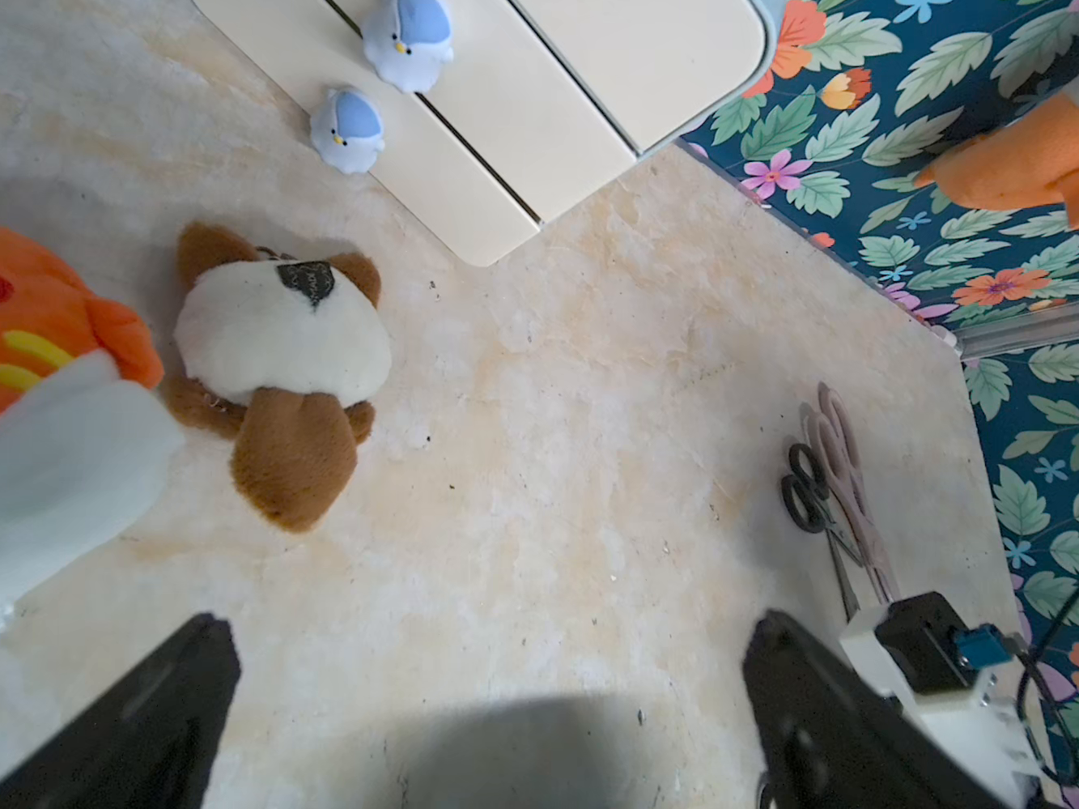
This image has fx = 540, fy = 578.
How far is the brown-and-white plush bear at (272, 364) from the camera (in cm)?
17.4
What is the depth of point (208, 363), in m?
0.177
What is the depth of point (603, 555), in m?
0.285
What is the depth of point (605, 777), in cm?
25.2
